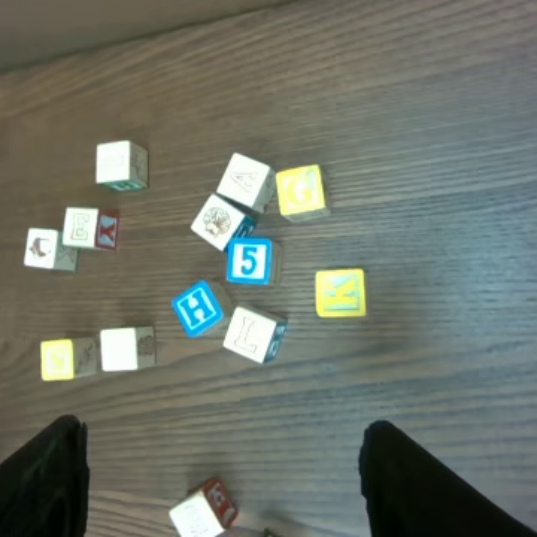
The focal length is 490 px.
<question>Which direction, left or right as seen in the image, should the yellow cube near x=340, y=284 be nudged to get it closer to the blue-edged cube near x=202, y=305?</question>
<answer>left</answer>
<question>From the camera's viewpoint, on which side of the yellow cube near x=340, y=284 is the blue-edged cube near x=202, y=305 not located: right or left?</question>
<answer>right</answer>
